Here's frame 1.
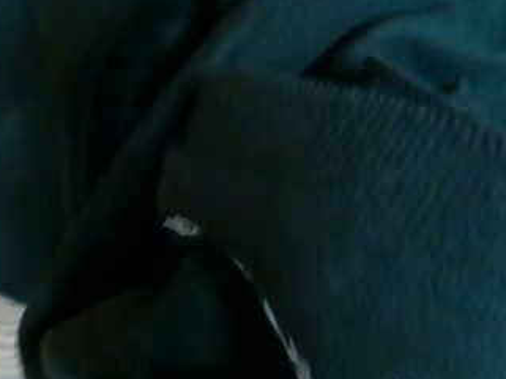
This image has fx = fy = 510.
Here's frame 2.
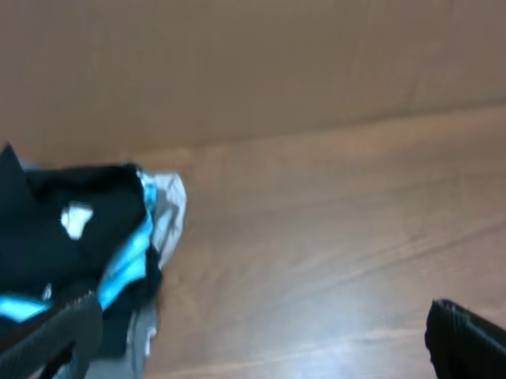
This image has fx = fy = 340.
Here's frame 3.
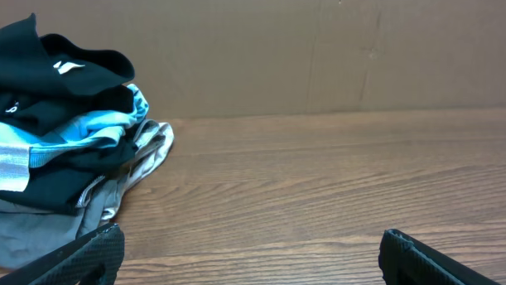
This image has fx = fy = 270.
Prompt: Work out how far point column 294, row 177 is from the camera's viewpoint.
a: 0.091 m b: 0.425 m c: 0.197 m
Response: b

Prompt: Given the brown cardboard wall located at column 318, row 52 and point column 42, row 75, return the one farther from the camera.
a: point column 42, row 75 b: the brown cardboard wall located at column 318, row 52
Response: b

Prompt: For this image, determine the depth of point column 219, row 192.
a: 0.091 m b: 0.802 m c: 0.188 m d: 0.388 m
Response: d

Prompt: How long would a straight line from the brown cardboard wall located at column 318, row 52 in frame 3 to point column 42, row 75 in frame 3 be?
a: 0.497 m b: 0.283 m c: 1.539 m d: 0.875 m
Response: a

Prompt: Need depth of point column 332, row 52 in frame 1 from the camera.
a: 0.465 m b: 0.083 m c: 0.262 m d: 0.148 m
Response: d

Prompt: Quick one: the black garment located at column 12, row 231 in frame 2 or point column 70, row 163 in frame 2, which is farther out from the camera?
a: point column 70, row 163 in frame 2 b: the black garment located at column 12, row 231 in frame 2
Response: a

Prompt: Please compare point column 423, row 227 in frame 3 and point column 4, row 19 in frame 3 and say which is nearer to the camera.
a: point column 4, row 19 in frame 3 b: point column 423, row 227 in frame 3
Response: b

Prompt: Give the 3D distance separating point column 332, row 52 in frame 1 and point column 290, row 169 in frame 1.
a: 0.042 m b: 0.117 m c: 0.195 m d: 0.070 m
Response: a

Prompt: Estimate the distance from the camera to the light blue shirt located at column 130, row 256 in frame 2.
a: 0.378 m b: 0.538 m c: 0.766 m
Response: a

